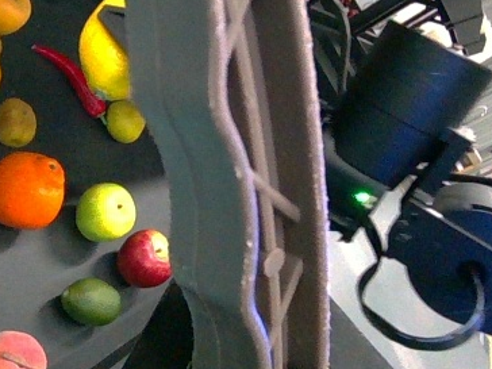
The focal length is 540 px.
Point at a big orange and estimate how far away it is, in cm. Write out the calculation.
Pixel: (23, 191)
Edge pixels: (24, 152), (24, 227)
Apparent span = 227 - 152 = 75 px
True span ≈ 8.8 cm
Distance = focal length · true span / apparent span = 540 · 8.8 / 75 = 63.4 cm
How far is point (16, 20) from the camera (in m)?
0.762
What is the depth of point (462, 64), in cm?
27.0
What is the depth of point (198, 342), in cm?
6.7
